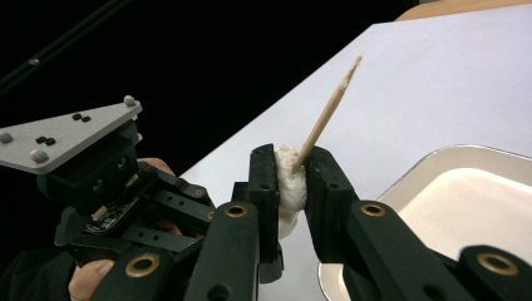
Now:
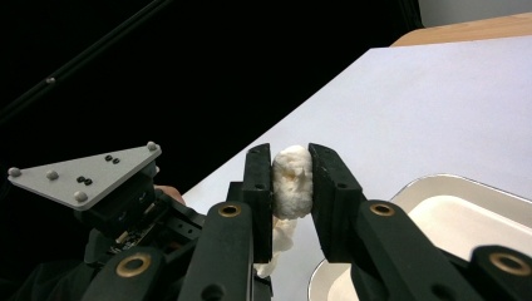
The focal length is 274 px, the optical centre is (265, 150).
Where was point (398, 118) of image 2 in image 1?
[407, 92]
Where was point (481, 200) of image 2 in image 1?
[507, 170]
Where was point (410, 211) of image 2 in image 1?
[426, 186]
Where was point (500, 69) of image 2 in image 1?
[518, 37]
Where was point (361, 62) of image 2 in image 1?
[364, 38]
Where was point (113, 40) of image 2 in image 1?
[101, 19]
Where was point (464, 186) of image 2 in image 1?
[488, 156]
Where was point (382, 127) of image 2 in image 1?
[389, 101]
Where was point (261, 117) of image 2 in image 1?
[257, 101]
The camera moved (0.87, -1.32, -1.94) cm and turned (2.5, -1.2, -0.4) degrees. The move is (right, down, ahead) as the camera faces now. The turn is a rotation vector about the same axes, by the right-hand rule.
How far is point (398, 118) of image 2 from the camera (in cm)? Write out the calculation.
Match in image 1: (407, 92)
Lens distortion: small
Without the rotation = (407, 92) rotated by (-2.5, 1.2, 0.4) degrees = (414, 105)
Disparity in x = 414 - 398 = 16 px
Pixels from centre = 414 - 265 = 149 px
Depth = (focal length * move right - pixels from centre * move ahead) / disparity = (274 * 0.87 - 149 * (-1.94)) / 16 = (238.38 - (-289.06)) / 16 = 527.44 / 16 = 33.0 cm
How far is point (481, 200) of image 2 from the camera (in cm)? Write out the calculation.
Match in image 1: (507, 170)
Lens distortion: small
Without the rotation = (507, 170) rotated by (-2.5, 1.2, 0.4) degrees = (518, 184)
Disparity in x = 518 - 481 = 37 px
Pixels from centre = 518 - 265 = 253 px
Depth = (focal length * move right - pixels from centre * move ahead) / disparity = (274 * 0.87 - 253 * (-1.94)) / 37 = (238.38 - (-490.82)) / 37 = 729.2 / 37 = 19.7 cm
